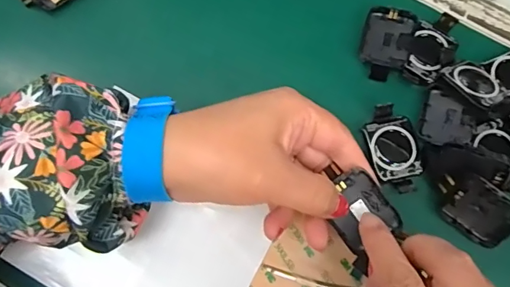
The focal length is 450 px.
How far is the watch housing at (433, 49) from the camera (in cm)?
30.4
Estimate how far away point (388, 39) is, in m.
0.298
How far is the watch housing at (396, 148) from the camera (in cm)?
28.7
